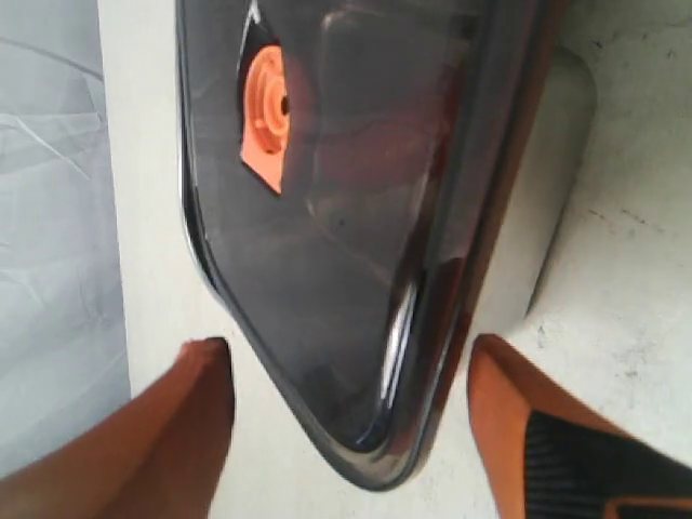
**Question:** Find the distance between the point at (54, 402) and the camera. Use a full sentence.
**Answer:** From where the picture was taken, the point at (54, 402) is about 65.4 cm away.

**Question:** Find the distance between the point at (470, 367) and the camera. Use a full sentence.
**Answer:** From where the picture was taken, the point at (470, 367) is about 11.7 cm away.

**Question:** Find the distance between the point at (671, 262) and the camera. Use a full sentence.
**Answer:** From where the picture was taken, the point at (671, 262) is about 14.4 cm away.

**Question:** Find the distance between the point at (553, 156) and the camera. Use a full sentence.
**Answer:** From where the picture was taken, the point at (553, 156) is about 14.6 cm away.

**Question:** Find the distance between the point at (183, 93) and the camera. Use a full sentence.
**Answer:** From where the picture was taken, the point at (183, 93) is about 20.6 cm away.

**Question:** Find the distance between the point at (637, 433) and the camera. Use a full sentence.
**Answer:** From where the picture was taken, the point at (637, 433) is about 16.0 cm away.

